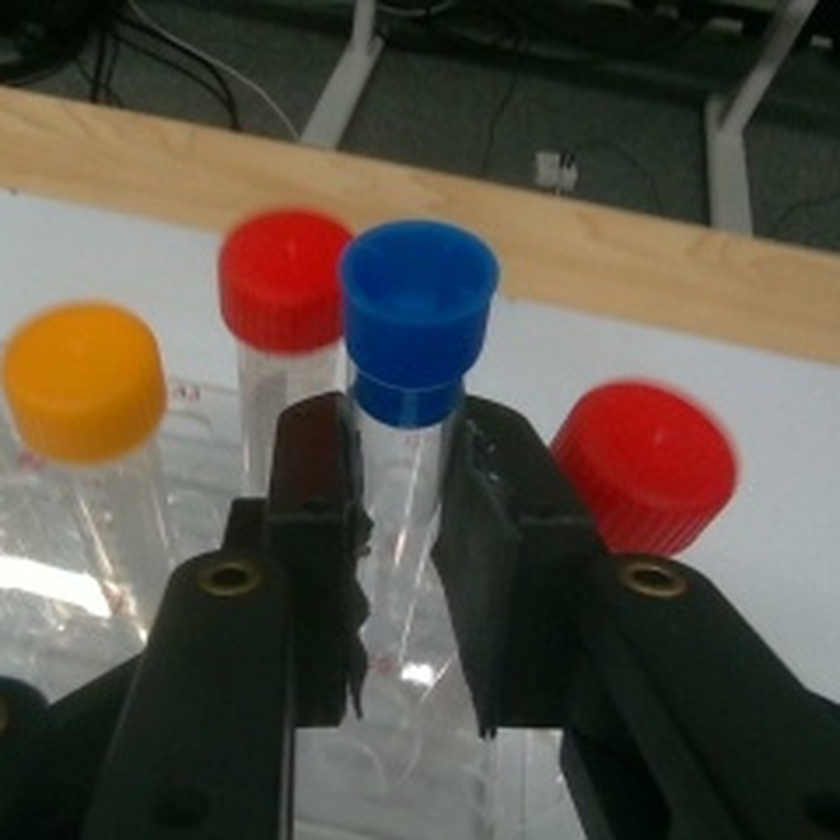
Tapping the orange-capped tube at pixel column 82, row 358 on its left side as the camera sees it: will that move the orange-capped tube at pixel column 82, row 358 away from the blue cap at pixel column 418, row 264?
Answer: No.
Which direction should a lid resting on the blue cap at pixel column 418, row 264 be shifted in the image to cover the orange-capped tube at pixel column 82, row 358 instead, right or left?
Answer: Left.
